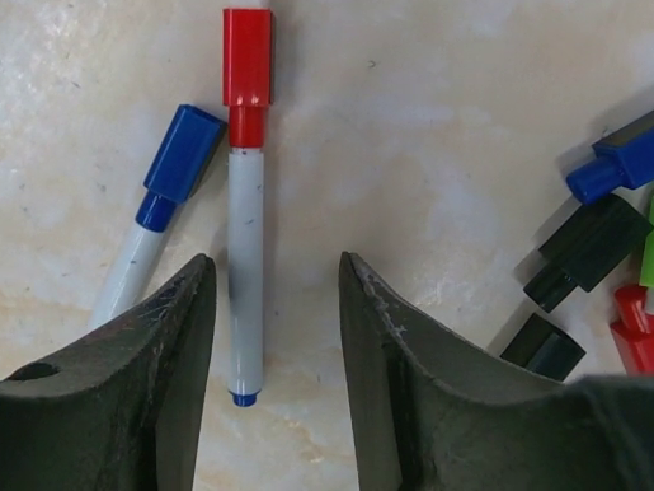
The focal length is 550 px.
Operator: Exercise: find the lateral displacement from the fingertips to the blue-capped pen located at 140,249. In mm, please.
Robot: It's 36 mm left.
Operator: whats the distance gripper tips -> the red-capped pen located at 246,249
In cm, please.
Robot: 0.9 cm.
